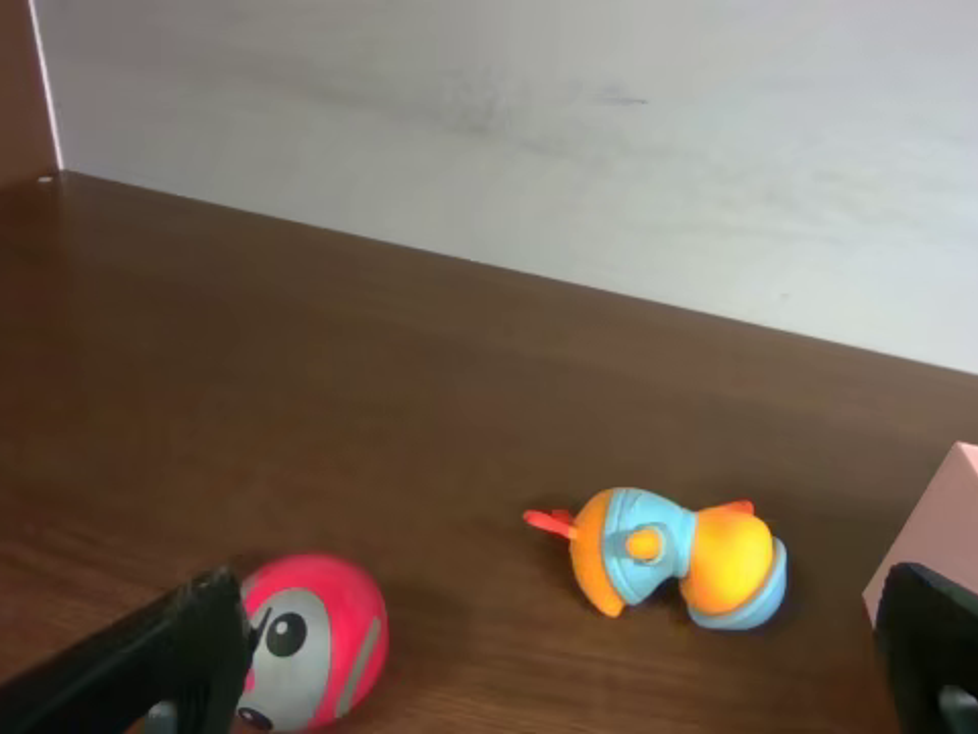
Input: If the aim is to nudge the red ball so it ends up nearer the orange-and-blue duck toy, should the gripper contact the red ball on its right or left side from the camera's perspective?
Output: left
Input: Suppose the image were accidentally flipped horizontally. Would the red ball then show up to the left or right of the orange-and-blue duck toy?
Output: right
